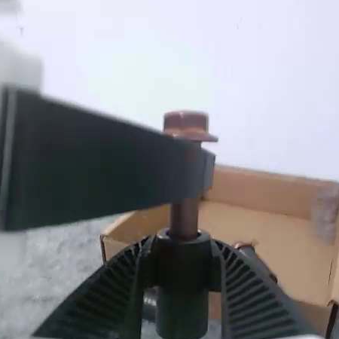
The distance from the camera to the black sleeve @ (x=182, y=291) is 0.104m.
Of the surface at (x=110, y=4) and the surface at (x=326, y=314), the one in front from the camera's view is the surface at (x=326, y=314).
Of the surface at (x=335, y=14) and the surface at (x=86, y=154), nearest the camera position is the surface at (x=86, y=154).
